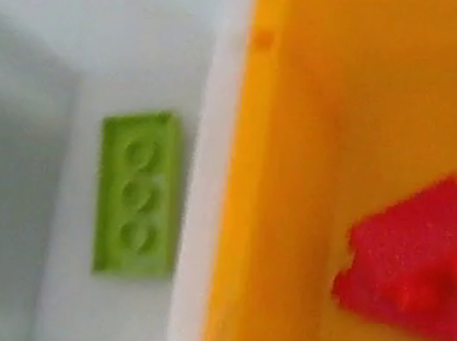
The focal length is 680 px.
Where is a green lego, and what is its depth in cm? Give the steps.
Pixel: (140, 155)
Endpoints: (133, 274), (145, 114)
Size in the image = √((145 − 133)² + (274 − 114)²) = 160 px
Real size ≈ 6.3 cm
Distance = focal length × real size / size in the image = 680 × 6.3 / 160 = 26.8 cm
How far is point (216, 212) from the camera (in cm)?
17.7
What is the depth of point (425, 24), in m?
0.20
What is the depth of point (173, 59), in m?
0.27
